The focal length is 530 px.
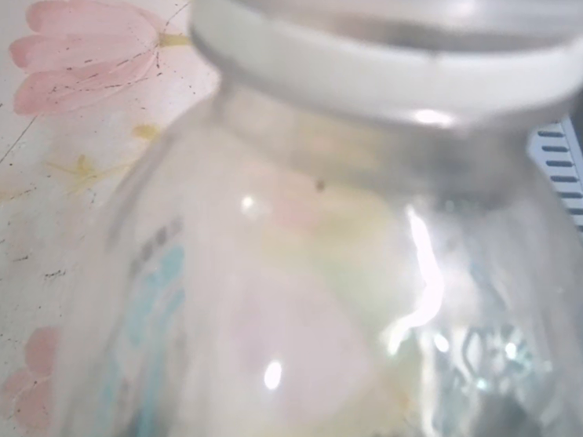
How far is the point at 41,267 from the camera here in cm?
30.2

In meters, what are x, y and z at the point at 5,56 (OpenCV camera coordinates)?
(-0.194, -0.105, 0.362)

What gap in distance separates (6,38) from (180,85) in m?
0.127

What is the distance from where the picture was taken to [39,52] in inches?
14.38

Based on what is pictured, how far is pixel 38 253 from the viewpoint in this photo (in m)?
0.306

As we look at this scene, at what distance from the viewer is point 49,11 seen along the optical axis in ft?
1.254

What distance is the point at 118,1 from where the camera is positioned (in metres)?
0.390

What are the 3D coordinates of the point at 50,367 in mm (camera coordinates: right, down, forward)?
(-117, 65, 281)

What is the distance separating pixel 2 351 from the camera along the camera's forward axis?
28.3 centimetres

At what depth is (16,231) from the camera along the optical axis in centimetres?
31.0

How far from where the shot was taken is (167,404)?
0.204ft

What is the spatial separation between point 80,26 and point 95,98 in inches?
2.59

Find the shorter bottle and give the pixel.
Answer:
(332,325)
